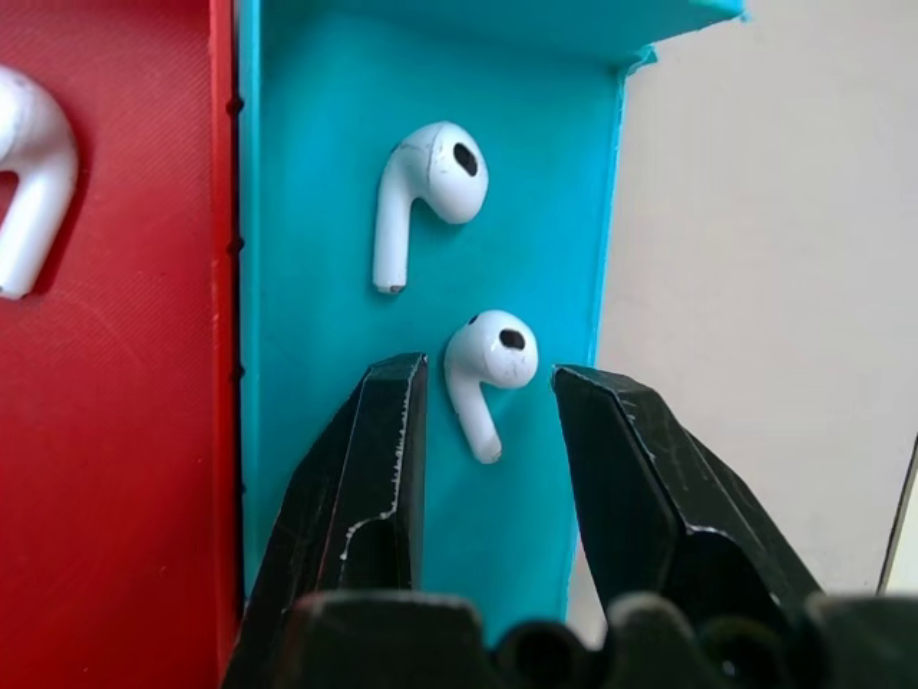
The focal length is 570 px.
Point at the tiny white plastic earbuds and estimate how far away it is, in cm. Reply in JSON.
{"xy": [488, 376], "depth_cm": 10.8}
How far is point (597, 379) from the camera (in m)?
0.096
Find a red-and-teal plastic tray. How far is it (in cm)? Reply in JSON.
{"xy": [131, 475], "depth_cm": 9.7}
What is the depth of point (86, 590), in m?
0.098
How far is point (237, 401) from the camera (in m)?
0.089
